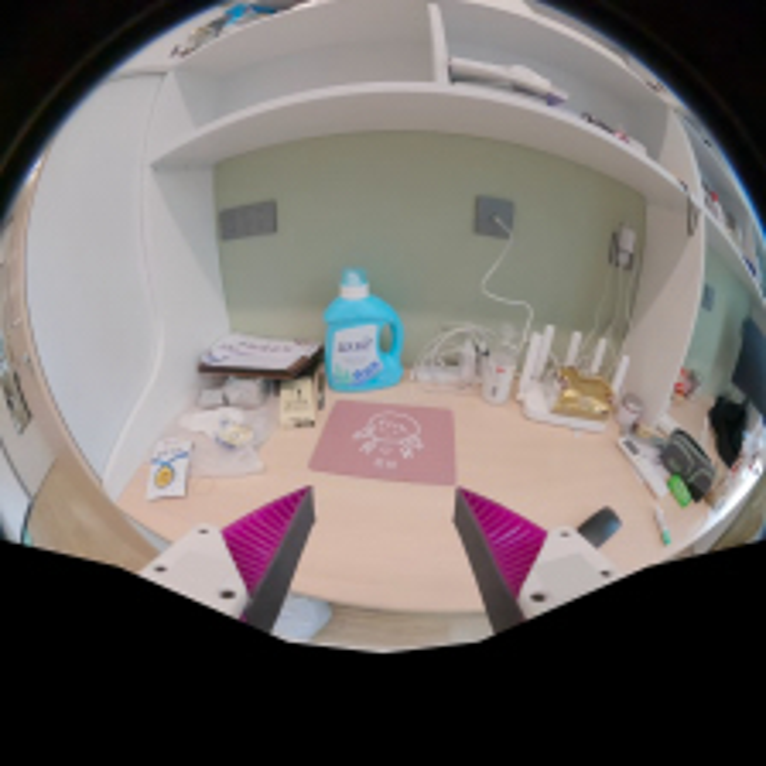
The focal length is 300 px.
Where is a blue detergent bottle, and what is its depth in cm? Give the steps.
Pixel: (353, 360)
Opposite edges: (364, 271), (364, 388)
Size in the image = 388 - 271 = 117 px
True size ≈ 26.2 cm
Depth = focal length × true size / size in the image = 300 × 26.2 / 117 = 67.2 cm
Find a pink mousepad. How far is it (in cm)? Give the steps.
Pixel: (391, 442)
Opposite edges: (321, 437), (454, 447)
Size in the image = √((454 - 321)² + (447 - 437)²) = 133 px
True size ≈ 26.0 cm
Depth = focal length × true size / size in the image = 300 × 26.0 / 133 = 58.6 cm
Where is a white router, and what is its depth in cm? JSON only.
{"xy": [531, 401], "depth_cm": 62.1}
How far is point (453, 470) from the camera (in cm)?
50.6
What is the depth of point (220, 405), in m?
0.619
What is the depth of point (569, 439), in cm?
55.6
